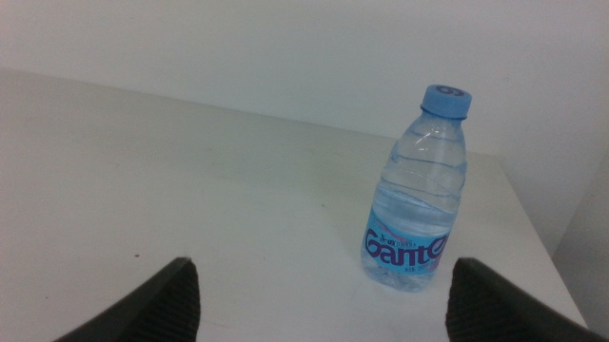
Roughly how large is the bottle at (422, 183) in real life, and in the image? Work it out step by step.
Physical size ≈ 16.5 cm
Edge pixels: (388, 285), (454, 88)
Apparent size = sqrt((454 - 388)^2 + (285 - 88)^2) = 208 px
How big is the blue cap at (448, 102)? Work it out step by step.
Physical size ≈ 3.1 cm
Edge pixels: (424, 94), (468, 109)
Apparent size = sqrt((468 - 424)^2 + (109 - 94)^2) = 46 px
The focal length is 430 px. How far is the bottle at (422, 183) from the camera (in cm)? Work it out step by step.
Depth = focal length * physical size / apparent size = 430 * 16.5 / 208 = 34.1 cm
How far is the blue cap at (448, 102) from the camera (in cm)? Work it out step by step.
Depth = focal length * physical size / apparent size = 430 * 3.1 / 46 = 29.0 cm
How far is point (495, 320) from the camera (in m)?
0.093
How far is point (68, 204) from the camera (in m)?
0.396
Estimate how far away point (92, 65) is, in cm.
66.2
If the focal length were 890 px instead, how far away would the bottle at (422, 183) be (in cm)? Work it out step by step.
Depth = focal length * physical size / apparent size = 890 * 16.5 / 208 = 70.6 cm
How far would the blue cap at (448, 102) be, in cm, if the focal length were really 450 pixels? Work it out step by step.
Depth = focal length * physical size / apparent size = 450 * 3.1 / 46 = 30.3 cm
